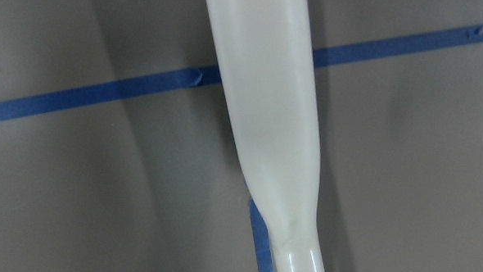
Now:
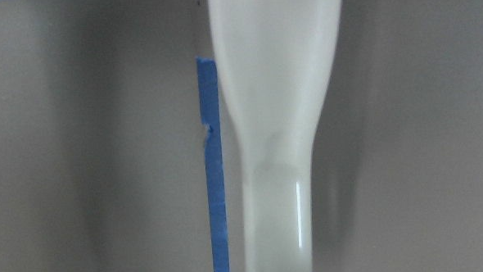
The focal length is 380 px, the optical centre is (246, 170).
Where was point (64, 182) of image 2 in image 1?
[94, 248]
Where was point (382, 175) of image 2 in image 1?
[415, 201]
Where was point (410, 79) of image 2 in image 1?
[438, 106]
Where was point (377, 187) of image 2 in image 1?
[410, 212]
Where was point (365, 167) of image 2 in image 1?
[397, 195]
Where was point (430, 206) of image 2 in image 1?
[463, 223]
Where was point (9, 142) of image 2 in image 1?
[33, 217]
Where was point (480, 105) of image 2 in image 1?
out of view
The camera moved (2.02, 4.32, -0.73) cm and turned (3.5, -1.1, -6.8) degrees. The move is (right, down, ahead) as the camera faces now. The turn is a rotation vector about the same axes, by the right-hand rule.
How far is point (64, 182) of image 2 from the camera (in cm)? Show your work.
Match in image 1: (94, 248)
Lens distortion: small
Corrected for the turn = (94, 248) rotated by (-3.5, 1.1, 6.8) degrees = (91, 253)
Disparity in y = 253 - 182 = 71 px
Pixels from centre = 253 - 170 = 83 px
Depth = (focal length × move down - pixels from centre × move ahead) / disparity = (380 × 4.32 - 83 × (-0.73)) / 71 = (1641.6 - (-60.59)) / 71 = 1702.19 / 71 = 24.0 cm
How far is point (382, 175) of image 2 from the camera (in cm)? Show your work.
Match in image 1: (415, 201)
Lens distortion: small
Corrected for the turn = (415, 201) rotated by (-3.5, 1.1, 6.8) degrees = (419, 245)
Disparity in y = 245 - 175 = 70 px
Pixels from centre = 245 - 170 = 75 px
Depth = (focal length × move down - pixels from centre × move ahead) / disparity = (380 × 4.32 - 75 × (-0.73)) / 70 = (1641.6 - (-54.75)) / 70 = 1696.35 / 70 = 24.2 cm
